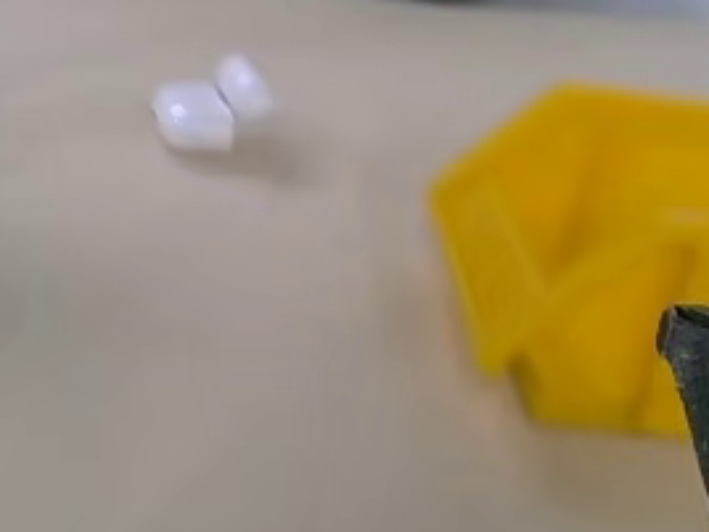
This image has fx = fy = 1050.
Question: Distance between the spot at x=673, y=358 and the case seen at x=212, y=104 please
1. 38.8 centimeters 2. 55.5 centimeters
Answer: 1

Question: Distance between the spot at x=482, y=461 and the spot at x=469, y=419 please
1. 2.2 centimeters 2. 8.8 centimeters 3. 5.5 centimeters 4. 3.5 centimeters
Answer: 1

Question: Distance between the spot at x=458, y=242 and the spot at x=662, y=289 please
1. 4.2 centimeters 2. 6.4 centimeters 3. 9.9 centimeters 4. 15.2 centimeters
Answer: 3

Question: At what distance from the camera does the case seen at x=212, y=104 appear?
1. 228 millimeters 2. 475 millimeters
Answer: 2

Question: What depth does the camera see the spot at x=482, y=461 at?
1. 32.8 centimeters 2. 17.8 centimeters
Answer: 1

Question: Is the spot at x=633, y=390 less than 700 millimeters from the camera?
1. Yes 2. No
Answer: 1

